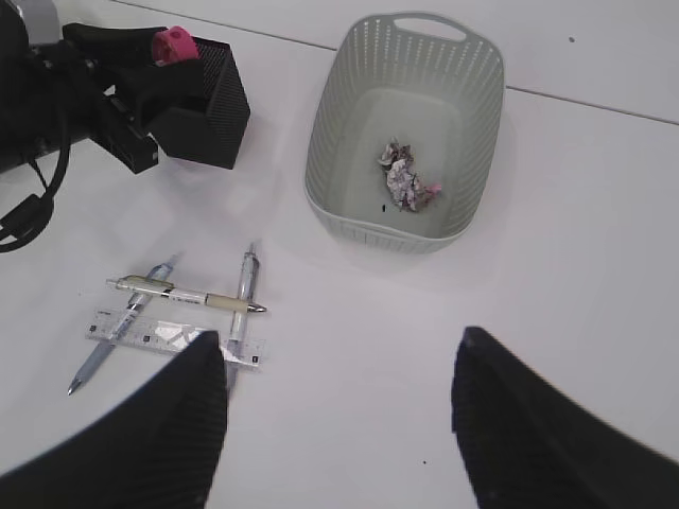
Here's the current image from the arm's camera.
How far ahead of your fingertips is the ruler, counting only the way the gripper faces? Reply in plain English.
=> Still 0.303 m.
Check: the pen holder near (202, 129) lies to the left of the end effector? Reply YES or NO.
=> YES
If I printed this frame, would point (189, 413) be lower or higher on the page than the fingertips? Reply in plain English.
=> In the frame, point (189, 413) appears lower than the fingertips.
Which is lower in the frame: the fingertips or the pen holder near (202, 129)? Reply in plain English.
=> The fingertips are lower in the frame.
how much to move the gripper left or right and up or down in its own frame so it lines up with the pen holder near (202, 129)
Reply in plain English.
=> Move the gripper 0.112 m to the left and 0.033 m down.
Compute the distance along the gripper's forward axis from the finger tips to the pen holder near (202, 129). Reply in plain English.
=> 0.363 m more.
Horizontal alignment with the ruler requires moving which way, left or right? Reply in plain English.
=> Confirmed: left.
